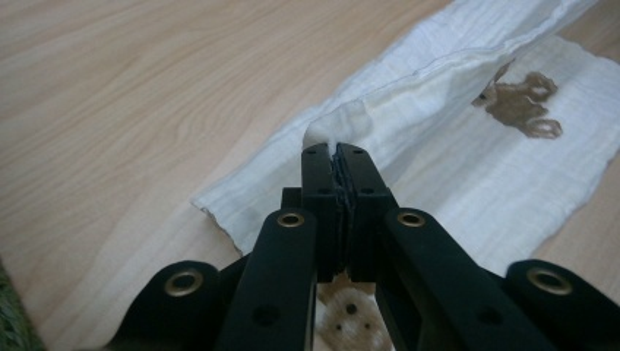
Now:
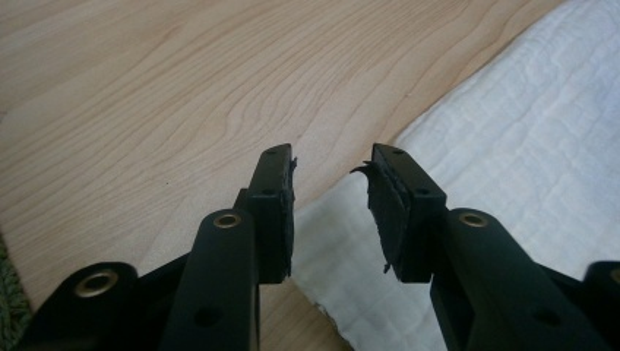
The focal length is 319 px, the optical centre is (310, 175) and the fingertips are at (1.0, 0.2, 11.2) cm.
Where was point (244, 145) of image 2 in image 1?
[191, 149]
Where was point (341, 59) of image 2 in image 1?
[272, 80]
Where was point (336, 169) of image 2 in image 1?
[259, 163]
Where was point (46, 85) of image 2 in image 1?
[23, 106]
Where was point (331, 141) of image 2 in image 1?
[260, 144]
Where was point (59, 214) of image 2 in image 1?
[35, 209]
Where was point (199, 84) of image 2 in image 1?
[155, 102]
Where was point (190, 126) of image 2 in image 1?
[147, 136]
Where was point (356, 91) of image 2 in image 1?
[282, 105]
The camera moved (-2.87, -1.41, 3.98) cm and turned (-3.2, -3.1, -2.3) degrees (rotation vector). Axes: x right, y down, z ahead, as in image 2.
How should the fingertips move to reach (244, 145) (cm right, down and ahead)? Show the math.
Same point in image 1: (191, 149)
Lens distortion: small
Corrected for the turn = (191, 149) rotated by (3.2, 3.1, 2.3) degrees = (211, 127)
Parallax in x = 211 - 244 = -33 px
Pixels from centre = 211 - 310 = -99 px
Depth = (focal length · move right - pixels from centre · move ahead) / parallax = (319 · (-2.87) - (-99) · 3.98) / (-33) = (-915.53 - (-394.02)) / (-33) = -521.51 / (-33) = 15.8 cm
Right of the camera = (x - centre x) · depth / focal length = (244 - 310) · 15.8 / 319 = -3.3 cm
Down from the camera = (y - centre y) · depth / focal length = (145 - 175) · 15.8 / 319 = -1.5 cm
From the fingertips = (right, down, depth) - fingertips = (-3.3, -1.5, 15.8) - (1.0, 0.2, 11.2) = (-4.3, -1.7, 4.6) cm
Would closing now pinch that exact spot? no
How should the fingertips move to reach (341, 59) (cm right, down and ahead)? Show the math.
Same point in image 1: (272, 80)
Lens distortion: small
Corrected for the turn = (272, 80) rotated by (3.2, 3.1, 2.3) degrees = (293, 60)
Parallax in x = 293 - 341 = -48 px
Pixels from centre = 293 - 310 = -17 px
Depth = (focal length · move right - pixels from centre · move ahead) / parallax = (319 · (-2.87) - (-17) · 3.98) / (-48) = (-915.53 - (-67.66)) / (-48) = -847.87 / (-48) = 17.7 cm
Right of the camera = (x - centre x) · depth / focal length = (341 - 310) · 17.7 / 319 = 1.7 cm
Down from the camera = (y - centre y) · depth / focal length = (59 - 175) · 17.7 / 319 = -6.4 cm
From the fingertips = (right, down, depth) - fingertips = (1.7, -6.4, 17.7) - (1.0, 0.2, 11.2) = (0.7, -6.6, 6.5) cm
Would closing now pinch that exact spot? no
